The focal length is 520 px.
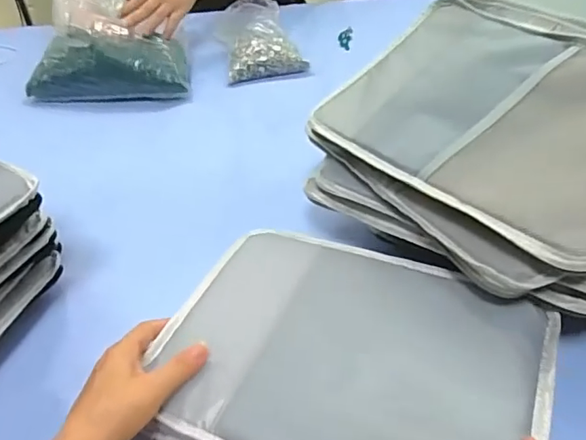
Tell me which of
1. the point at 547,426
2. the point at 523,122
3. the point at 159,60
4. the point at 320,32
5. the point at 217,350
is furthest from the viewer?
the point at 320,32

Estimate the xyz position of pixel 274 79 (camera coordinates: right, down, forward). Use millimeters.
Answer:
(-35, -254, 945)

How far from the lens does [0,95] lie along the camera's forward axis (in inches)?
38.58

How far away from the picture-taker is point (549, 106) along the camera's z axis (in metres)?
0.455

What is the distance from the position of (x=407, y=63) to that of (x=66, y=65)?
63.0 cm

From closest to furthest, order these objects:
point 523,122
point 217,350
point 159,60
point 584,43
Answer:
point 217,350 < point 523,122 < point 584,43 < point 159,60

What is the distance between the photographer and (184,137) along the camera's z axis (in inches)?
33.60

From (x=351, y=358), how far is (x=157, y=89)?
0.655 metres

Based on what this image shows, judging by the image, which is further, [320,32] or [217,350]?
[320,32]

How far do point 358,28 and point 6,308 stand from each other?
0.867 m

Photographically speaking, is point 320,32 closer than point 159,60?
No

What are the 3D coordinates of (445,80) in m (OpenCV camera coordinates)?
(0.148, -0.136, 0.517)

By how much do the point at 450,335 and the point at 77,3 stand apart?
910 mm

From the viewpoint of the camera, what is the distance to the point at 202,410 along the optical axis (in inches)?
14.74

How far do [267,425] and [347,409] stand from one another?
2.26 inches

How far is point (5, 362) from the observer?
0.484 meters

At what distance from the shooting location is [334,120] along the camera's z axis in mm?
526

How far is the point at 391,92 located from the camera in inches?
20.87

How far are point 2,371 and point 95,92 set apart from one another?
1.885 feet

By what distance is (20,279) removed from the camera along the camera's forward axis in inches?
19.95

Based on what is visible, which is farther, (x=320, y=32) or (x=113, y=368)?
(x=320, y=32)

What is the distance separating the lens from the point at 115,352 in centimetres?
39.2

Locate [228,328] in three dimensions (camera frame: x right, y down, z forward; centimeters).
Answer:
(-5.3, 9.0, 43.0)
